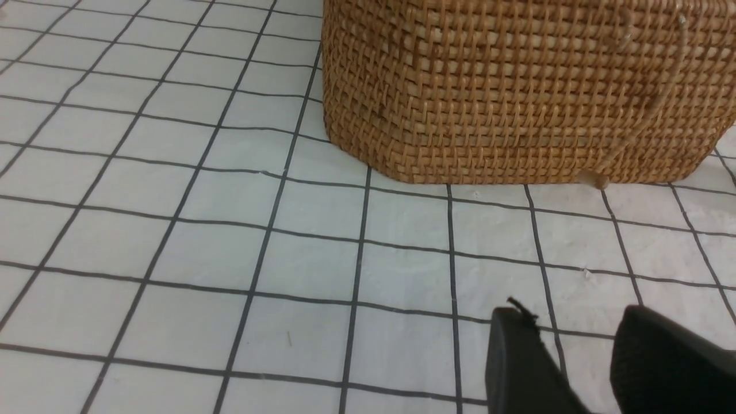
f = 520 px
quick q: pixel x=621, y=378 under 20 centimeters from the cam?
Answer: Yes
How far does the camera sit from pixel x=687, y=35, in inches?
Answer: ~9.7 inches
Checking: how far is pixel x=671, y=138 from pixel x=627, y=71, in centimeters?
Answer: ~6.5 centimeters
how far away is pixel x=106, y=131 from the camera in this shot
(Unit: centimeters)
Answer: ~30.7 centimeters
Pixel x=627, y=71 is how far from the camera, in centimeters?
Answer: ~26.1 centimeters
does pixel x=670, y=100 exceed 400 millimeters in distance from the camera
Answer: No
